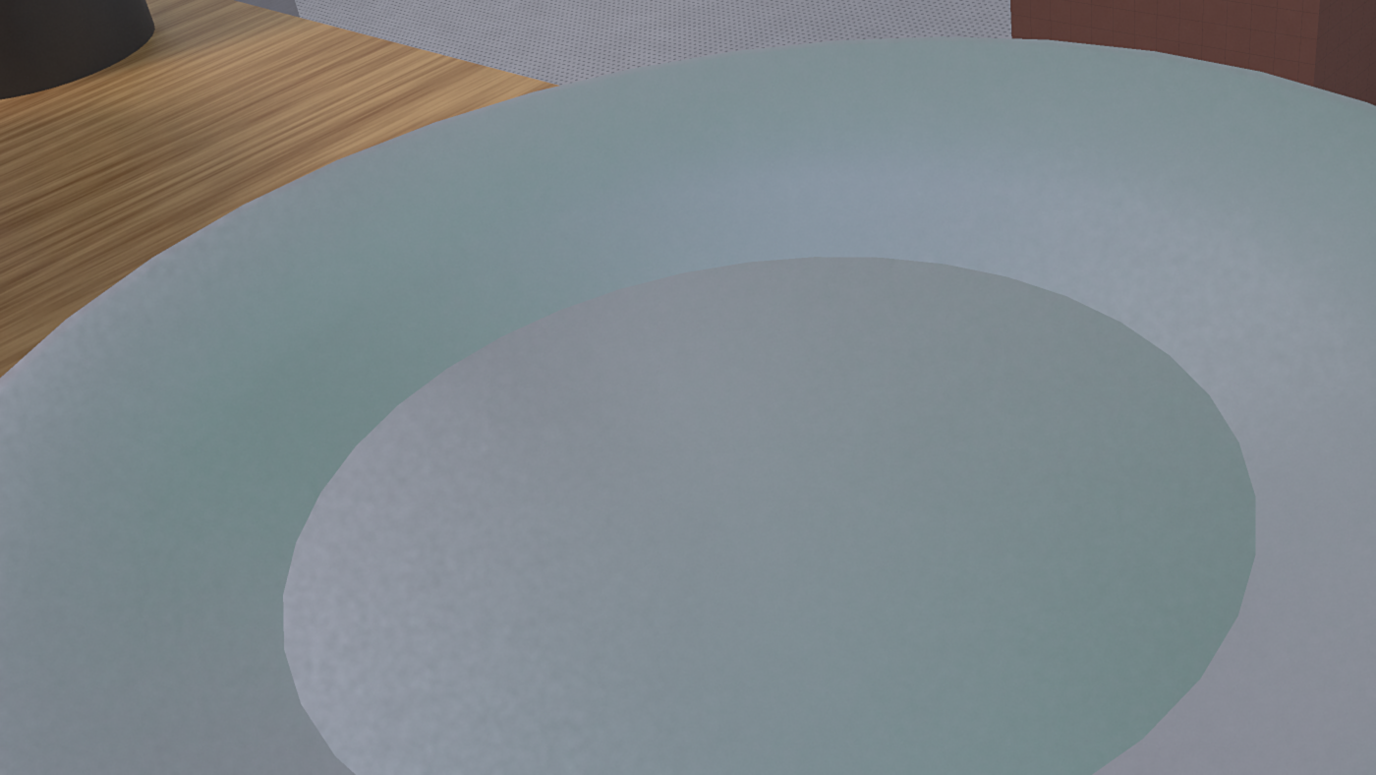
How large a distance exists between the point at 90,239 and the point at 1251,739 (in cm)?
24.3

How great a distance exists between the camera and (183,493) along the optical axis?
0.679ft

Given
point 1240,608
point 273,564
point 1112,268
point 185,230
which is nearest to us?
point 1240,608

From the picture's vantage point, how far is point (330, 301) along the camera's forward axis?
24.1 centimetres

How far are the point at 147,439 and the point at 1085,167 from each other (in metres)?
0.14

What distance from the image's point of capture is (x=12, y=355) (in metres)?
0.27

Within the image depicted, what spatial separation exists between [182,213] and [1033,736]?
0.22 metres

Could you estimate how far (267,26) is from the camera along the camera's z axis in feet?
1.31

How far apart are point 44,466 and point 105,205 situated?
12.9 cm

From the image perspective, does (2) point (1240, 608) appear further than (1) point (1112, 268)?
No

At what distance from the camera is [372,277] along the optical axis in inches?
9.67

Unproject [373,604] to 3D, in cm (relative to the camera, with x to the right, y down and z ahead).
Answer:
(-3.9, 2.7, 19.1)

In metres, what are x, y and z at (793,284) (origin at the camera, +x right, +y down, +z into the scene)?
(0.017, -0.016, 0.240)

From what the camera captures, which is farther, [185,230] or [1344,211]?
[185,230]

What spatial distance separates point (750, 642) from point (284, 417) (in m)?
0.09

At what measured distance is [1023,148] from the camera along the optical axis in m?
0.25

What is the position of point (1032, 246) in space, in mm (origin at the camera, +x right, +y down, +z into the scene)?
(52, -22, 234)

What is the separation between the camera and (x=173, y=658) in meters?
0.18

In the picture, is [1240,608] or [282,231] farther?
[282,231]

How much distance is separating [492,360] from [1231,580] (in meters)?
0.11

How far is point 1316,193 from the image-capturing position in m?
0.21

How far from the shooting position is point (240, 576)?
0.643ft

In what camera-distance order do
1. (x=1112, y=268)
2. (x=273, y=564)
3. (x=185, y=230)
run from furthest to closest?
(x=185, y=230) → (x=1112, y=268) → (x=273, y=564)
